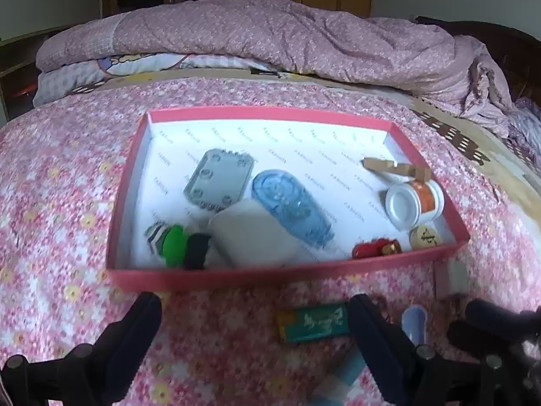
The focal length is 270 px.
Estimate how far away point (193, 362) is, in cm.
13.8
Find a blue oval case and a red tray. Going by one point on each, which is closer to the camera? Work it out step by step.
Blue oval case: at (290, 207), depth ≈ 20.1 cm
Red tray: at (264, 272), depth ≈ 14.9 cm
Depths: 14.9 < 20.1
Answer: red tray
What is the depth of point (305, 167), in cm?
24.7
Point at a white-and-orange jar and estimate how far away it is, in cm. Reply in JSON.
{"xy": [414, 198], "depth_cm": 18.6}
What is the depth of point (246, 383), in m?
0.134
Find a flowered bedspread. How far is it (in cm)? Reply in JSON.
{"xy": [46, 231], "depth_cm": 17.8}
